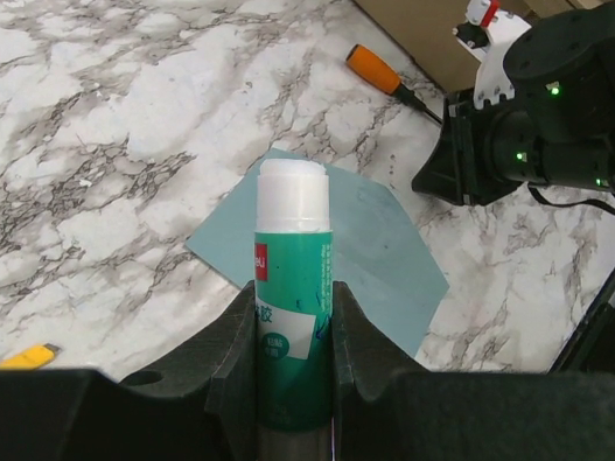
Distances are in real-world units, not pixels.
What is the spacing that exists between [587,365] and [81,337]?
0.49 m

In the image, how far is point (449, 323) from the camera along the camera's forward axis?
1.445 feet

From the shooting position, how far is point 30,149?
0.36 meters

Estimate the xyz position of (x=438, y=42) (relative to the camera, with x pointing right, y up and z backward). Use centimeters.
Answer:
(14.9, 21.4, -51.6)

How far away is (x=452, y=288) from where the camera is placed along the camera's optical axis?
0.46 metres

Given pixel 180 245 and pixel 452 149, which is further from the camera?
pixel 452 149

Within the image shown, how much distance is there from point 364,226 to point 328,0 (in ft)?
0.99

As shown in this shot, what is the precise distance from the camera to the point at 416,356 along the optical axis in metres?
0.41

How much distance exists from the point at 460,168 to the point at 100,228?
304 millimetres

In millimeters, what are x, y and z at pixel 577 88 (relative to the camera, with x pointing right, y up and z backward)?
(159, 84, -264)

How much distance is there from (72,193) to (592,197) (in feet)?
2.00

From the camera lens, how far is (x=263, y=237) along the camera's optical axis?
0.349 ft

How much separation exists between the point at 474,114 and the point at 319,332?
0.32 meters

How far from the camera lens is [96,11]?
430 millimetres

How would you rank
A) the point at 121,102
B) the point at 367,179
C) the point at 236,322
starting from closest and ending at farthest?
the point at 236,322 < the point at 121,102 < the point at 367,179

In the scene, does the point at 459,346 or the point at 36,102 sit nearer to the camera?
the point at 36,102

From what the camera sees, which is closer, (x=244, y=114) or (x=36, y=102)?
(x=36, y=102)

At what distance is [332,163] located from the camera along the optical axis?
1.514 feet

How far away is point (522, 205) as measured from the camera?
54.0 centimetres

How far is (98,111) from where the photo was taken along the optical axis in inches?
15.47

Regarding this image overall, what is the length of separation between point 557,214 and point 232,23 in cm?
44.3

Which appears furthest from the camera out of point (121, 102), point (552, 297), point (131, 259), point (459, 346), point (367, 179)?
point (552, 297)

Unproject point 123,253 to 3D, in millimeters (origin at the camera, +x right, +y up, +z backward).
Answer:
(-142, -18, -356)
